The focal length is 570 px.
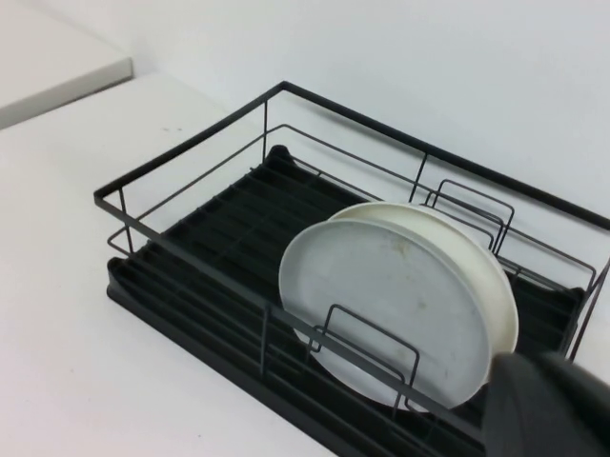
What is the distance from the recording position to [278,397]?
18.67 inches

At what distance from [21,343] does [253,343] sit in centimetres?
19.5

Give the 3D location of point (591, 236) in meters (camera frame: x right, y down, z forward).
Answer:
(0.313, 0.002, 0.615)

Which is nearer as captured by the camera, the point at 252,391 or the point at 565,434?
the point at 565,434

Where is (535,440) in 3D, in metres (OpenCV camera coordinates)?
(0.034, 0.029, 0.082)

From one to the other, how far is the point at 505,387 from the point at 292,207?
0.539 m

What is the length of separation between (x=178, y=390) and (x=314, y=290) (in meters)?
0.142

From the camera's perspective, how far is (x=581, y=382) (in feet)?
0.328

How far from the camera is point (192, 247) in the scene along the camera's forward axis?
57.8 centimetres

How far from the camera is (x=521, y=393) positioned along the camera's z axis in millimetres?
95

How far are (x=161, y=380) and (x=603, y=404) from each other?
1.448 feet

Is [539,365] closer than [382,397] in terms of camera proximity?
Yes

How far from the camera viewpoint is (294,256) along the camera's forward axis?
0.485 metres

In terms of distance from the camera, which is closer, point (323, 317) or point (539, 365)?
point (539, 365)

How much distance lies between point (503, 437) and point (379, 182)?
0.604 m

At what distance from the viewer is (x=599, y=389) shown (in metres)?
0.097

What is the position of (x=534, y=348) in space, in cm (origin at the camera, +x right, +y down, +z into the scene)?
(22.2, 10.7, 54.0)

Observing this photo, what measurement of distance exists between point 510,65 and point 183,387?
43.4 centimetres

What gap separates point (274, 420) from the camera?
0.479 meters

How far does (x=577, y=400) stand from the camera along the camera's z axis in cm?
9.5

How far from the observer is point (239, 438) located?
46.8 centimetres
